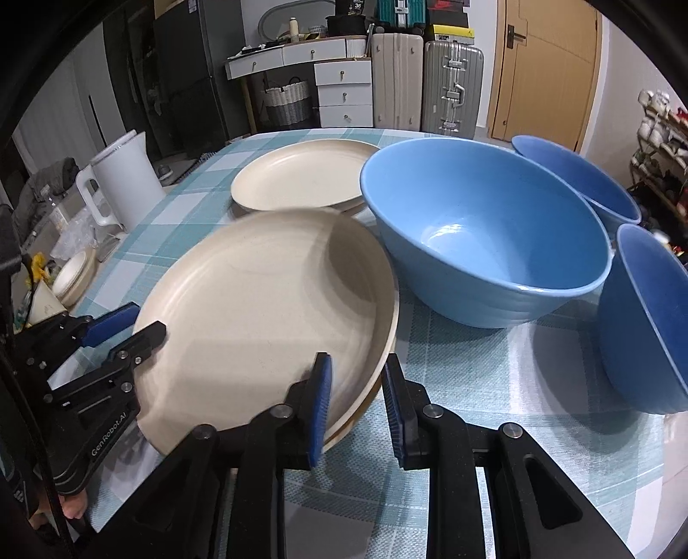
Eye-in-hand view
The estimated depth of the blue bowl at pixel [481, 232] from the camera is 20 cm.
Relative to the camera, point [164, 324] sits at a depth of 16 cm.
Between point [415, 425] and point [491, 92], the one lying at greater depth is point [491, 92].
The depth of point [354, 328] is 15 cm.
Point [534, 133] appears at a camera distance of 149 cm.
